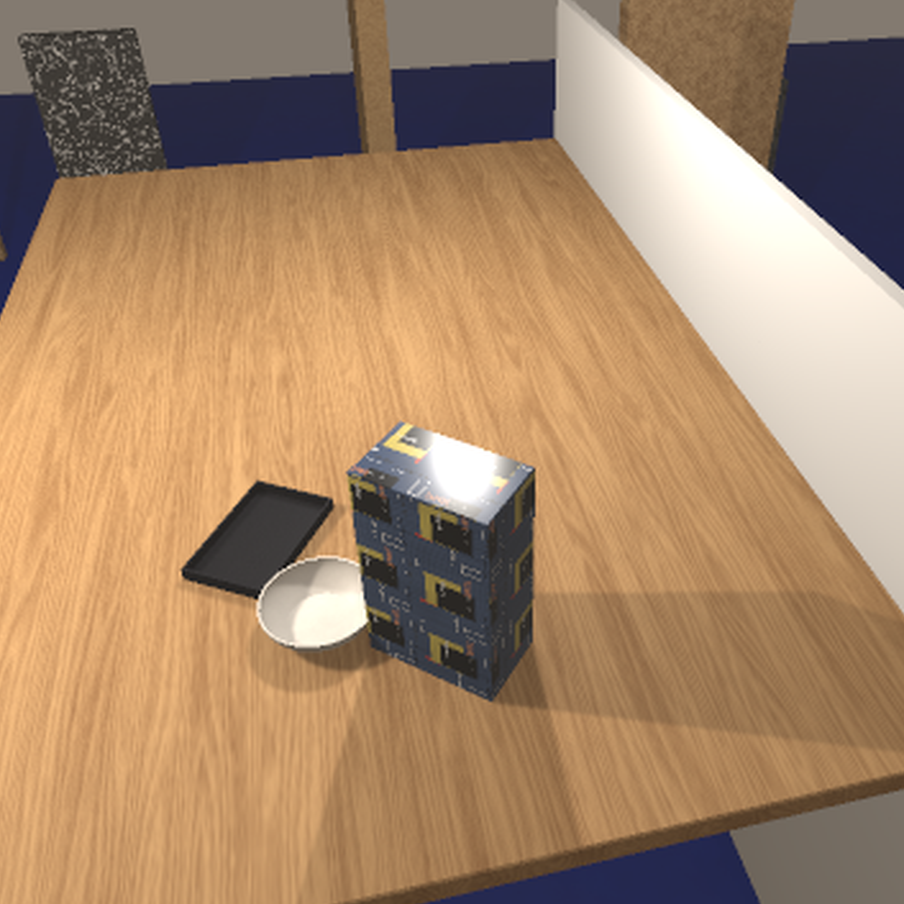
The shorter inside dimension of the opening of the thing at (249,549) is 9.6 cm.
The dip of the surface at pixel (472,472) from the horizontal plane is 0 degrees.
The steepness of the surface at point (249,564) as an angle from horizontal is 0 degrees.
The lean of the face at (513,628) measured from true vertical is 0 degrees.
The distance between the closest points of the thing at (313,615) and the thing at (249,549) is 1.2 cm.
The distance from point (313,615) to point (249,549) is 13.2 cm.
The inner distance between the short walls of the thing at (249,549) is 15.0 cm.
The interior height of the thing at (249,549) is 1.3 cm.
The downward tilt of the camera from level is 39 degrees.
